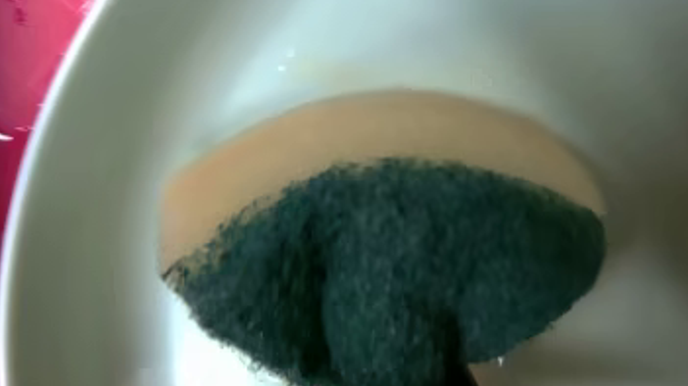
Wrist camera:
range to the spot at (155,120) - 0.09 meters
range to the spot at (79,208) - 0.09 meters
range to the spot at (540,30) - 0.09 meters
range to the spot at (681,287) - 0.10 meters
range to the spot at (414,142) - 0.09 meters
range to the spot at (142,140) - 0.09 meters
